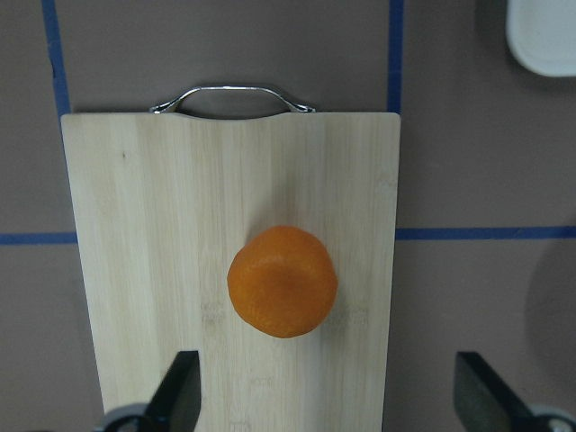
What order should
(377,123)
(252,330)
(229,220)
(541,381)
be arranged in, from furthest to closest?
(541,381) > (252,330) > (229,220) > (377,123)

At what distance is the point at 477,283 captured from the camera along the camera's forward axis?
1.047ft

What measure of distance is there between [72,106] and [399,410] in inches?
13.79

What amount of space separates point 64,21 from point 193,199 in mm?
140

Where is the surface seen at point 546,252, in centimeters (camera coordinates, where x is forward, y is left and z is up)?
(31.0, -19.0, -2.8)

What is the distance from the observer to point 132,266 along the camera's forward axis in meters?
0.301

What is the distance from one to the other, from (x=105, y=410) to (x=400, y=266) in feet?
0.872

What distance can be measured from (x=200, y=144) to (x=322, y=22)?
0.110m

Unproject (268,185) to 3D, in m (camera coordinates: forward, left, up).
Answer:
(0.284, 0.016, 0.020)

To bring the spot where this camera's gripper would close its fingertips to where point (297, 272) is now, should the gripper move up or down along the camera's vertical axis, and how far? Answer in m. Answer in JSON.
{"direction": "up", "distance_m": 0.025}

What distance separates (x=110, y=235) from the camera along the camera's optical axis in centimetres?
29.4

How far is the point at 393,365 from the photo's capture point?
1.126ft

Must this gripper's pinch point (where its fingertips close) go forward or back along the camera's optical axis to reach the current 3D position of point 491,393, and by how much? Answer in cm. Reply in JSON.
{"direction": "back", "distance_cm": 4.1}

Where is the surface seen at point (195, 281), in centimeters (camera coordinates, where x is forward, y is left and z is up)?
(30.4, 7.0, -4.8)

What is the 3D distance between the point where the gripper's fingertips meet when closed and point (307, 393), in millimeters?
198

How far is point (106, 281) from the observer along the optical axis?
31.1 centimetres

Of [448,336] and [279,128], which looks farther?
[448,336]

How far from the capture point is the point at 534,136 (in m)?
0.284

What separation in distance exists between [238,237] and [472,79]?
189mm

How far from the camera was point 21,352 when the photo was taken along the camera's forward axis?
34.6cm

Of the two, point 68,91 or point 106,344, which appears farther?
point 106,344

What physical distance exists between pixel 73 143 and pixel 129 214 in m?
0.059

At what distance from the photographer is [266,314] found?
247 mm

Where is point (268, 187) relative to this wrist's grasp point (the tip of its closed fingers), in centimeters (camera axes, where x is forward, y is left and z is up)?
(12.4, 2.8, 7.7)

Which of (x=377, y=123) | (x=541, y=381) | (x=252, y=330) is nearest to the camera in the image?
(x=377, y=123)

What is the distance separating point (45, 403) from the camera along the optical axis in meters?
0.363

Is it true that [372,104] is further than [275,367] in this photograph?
No
